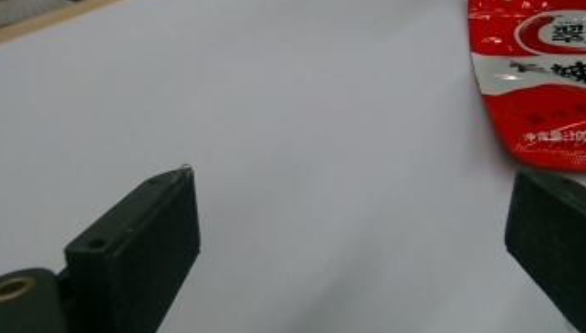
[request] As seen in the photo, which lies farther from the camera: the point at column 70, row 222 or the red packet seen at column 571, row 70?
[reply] red packet seen at column 571, row 70
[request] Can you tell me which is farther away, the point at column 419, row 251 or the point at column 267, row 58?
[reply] point at column 267, row 58
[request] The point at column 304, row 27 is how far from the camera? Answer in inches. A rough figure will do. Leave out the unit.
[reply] 12
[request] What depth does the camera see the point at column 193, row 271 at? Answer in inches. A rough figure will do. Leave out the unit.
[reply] 7
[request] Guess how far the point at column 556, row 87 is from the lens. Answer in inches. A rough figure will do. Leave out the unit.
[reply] 8
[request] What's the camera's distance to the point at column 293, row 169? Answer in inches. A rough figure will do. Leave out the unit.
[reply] 8
